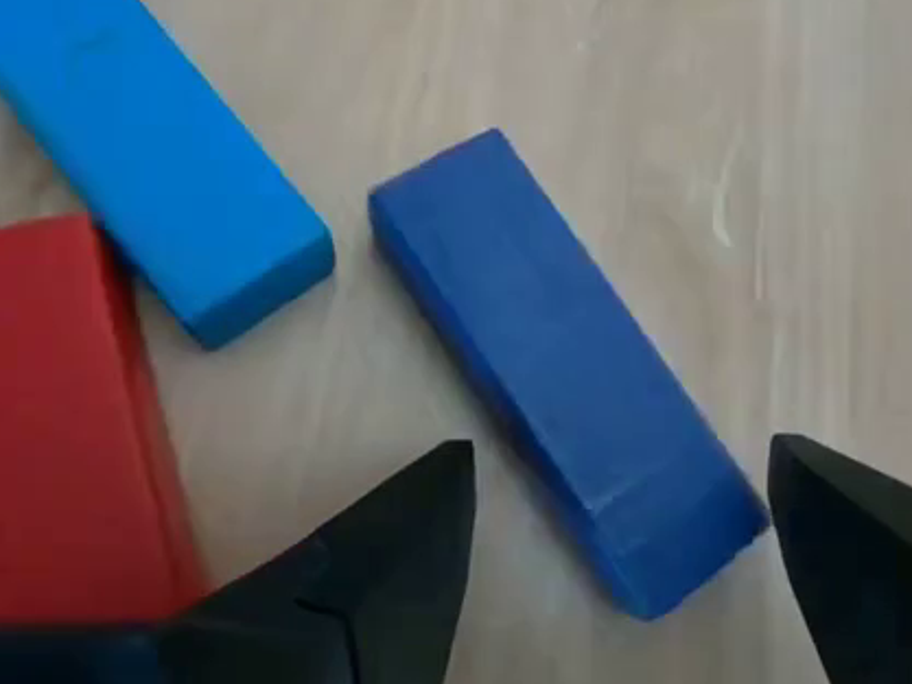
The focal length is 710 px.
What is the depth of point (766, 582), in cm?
11.5
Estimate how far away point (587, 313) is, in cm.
10.5
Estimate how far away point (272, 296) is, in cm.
10.5
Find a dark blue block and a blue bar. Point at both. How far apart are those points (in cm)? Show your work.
Dark blue block: pixel (565, 366), depth ~ 10.2 cm
Blue bar: pixel (208, 221), depth ~ 9.8 cm
Difference in the image plane ~ 5.4 cm
Depth difference = 10.2 - 9.8 = 0.4 cm
Distance = sqrt(difference in the image plane**2 + depth difference**2) = sqrt(5.4**2 + 0.4**2) = 5.4 cm
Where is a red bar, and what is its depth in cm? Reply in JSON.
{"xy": [57, 516], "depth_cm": 8.5}
